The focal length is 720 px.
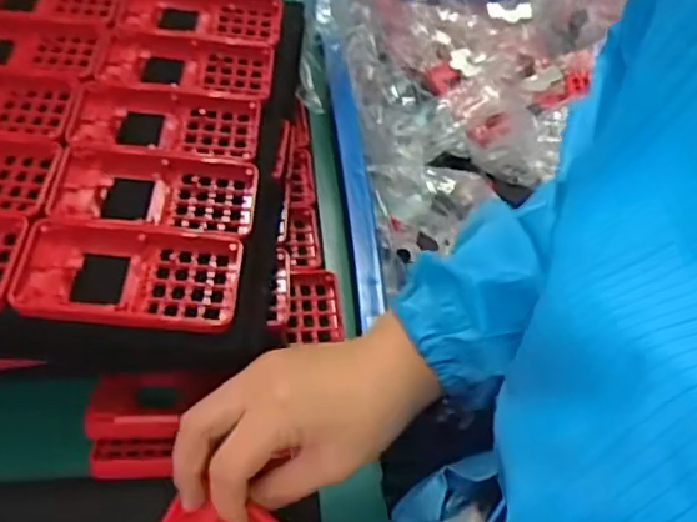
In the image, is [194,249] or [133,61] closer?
[194,249]

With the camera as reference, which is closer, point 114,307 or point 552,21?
point 114,307

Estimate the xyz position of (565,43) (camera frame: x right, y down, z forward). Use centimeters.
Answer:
(27.3, -27.5, 91.4)

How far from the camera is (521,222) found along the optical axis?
0.383m

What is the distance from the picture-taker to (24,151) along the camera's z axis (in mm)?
467

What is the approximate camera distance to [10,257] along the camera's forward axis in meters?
0.424

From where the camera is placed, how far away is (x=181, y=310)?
416 mm

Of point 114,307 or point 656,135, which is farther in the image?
point 114,307

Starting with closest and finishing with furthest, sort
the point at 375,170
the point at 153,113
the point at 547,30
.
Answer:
the point at 153,113, the point at 375,170, the point at 547,30

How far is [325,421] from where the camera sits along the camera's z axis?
0.348 m

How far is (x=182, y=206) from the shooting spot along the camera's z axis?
1.518 ft

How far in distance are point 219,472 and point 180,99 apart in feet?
0.919

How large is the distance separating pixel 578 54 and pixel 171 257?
629mm

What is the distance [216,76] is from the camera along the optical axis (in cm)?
53.5

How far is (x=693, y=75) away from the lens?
0.680ft

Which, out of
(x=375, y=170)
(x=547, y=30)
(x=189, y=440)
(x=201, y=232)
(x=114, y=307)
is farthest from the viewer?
(x=547, y=30)

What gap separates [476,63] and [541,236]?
1.565 ft

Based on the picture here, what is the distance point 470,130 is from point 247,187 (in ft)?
1.156

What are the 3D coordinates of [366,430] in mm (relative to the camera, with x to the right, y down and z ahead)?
(9, 83, 357)

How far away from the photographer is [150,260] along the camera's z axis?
43.1 cm

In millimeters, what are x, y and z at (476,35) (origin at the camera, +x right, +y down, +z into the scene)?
(152, -267, 859)

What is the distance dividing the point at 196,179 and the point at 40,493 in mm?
215

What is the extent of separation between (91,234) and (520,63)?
0.616m
